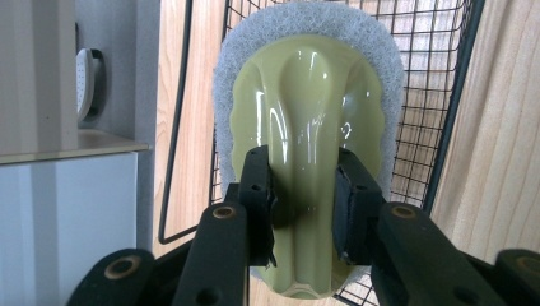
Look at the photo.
(1) I want the one farther from the camera, point (150, 174) or the scrubber at (306, 96).
Solution: point (150, 174)
(2) Find the depth of point (79, 105). Give it in cm.
Solution: Roughly 157.2 centimeters.
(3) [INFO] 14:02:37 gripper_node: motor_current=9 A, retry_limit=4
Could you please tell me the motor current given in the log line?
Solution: The motor current in the log line is 9 A.
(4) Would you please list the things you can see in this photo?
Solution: I can see a green and grey scrubber, black gripper fingers, a black wire basket and a light wooden surface.
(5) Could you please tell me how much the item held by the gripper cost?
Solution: The photo can't show that.
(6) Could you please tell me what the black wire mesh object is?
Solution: It appears to be a wire basket.
(7) i need the depth for point (200, 54)
Give it in cm.
Solution: Around 31.7 centimeters.
